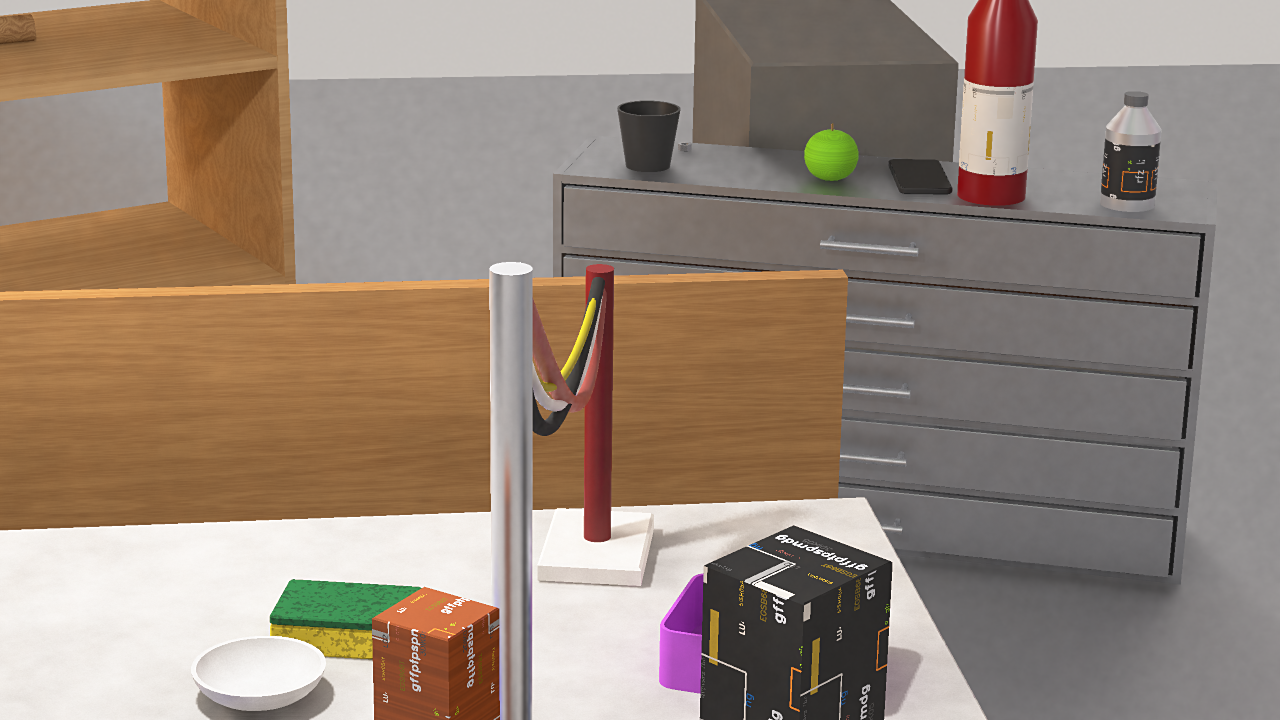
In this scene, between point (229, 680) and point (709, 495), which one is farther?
point (709, 495)

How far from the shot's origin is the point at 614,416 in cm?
194.8

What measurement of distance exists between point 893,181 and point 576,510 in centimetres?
161.7

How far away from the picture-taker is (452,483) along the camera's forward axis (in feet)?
6.395

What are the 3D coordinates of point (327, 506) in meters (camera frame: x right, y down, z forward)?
(-0.242, 0.113, 1.942)

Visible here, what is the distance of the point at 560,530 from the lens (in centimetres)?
174.3

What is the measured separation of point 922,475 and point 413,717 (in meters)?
2.183

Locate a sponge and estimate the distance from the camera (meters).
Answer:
[334, 614], 1.585 meters

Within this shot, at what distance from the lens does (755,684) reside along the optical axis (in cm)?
125.2

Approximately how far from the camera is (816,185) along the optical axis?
3286 mm

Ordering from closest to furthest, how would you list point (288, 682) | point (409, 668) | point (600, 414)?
point (409, 668), point (288, 682), point (600, 414)

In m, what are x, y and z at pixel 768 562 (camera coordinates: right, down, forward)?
(0.065, 0.102, 1.260)

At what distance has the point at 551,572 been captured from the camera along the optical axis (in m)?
1.693

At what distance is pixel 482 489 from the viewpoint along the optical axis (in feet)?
6.411

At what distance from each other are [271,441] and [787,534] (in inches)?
28.36

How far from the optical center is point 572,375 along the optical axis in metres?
1.536

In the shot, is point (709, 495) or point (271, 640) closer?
point (271, 640)

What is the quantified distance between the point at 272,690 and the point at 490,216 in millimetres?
3347
